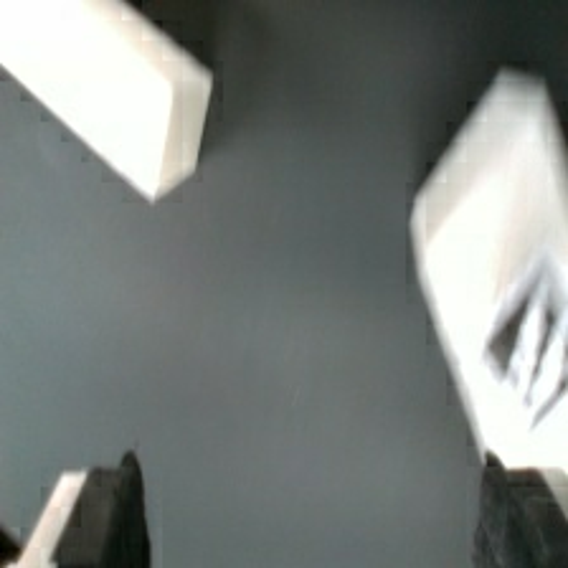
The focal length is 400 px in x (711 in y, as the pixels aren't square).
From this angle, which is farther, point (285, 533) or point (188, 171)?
point (285, 533)

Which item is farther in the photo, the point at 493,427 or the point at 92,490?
the point at 493,427

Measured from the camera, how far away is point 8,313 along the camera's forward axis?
185 mm

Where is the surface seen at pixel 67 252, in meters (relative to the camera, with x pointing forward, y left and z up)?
(0.171, 0.094, 0.007)

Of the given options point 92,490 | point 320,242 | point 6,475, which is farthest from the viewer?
point 6,475

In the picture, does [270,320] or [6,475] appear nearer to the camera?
[270,320]

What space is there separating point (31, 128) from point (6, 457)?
10.3cm

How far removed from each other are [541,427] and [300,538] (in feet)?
0.327

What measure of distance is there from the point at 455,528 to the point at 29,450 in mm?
198

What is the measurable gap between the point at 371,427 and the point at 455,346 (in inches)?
2.18

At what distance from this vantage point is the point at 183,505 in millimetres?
184

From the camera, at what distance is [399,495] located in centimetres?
15.8

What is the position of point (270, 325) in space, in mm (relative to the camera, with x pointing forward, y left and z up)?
(156, 7, -10)

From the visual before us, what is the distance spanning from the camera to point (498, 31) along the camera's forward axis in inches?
4.77

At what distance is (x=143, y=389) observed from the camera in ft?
0.578

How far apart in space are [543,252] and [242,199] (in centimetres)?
9.5

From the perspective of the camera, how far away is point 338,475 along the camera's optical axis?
0.162m

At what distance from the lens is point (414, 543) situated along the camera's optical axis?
0.160 m

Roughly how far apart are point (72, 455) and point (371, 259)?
151 millimetres

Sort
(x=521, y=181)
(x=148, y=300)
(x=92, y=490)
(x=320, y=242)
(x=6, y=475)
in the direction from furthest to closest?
(x=6, y=475) → (x=148, y=300) → (x=320, y=242) → (x=521, y=181) → (x=92, y=490)

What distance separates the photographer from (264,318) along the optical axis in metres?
0.156

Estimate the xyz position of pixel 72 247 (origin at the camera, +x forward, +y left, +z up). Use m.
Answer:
(0.170, 0.091, 0.008)

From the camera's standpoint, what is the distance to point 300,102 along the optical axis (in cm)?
13.8
